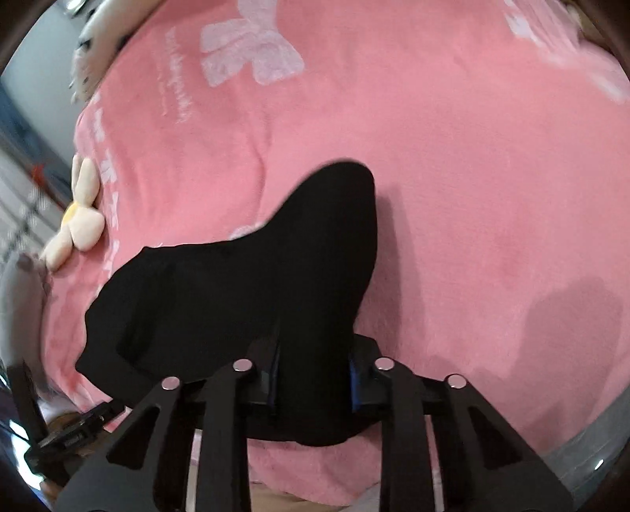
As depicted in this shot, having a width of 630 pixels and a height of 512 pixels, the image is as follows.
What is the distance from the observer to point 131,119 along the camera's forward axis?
1.457ft

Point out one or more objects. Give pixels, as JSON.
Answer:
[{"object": "cream plush toy", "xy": [75, 220]}]

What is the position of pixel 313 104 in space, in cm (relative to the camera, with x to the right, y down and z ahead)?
(-0.1, -25.1, 34.5)

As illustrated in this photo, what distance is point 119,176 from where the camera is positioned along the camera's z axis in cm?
51.7

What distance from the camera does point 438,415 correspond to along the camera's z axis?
0.07 meters

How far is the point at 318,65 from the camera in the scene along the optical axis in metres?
0.34

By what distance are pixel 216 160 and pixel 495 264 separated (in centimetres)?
46.5

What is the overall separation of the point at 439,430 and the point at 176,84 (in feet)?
2.24

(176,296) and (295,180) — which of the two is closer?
(176,296)

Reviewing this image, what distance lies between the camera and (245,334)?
0.526 feet

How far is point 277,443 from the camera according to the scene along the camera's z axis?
134 millimetres

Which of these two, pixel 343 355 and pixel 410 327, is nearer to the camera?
pixel 343 355

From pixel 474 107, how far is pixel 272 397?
0.896ft

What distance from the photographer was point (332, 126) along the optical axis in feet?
0.93

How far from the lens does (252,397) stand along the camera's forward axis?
0.07 meters

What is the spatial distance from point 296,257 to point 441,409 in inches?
3.73

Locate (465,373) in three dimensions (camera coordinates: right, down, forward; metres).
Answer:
(0.070, 0.054, 0.088)

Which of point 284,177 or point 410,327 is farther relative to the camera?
point 284,177
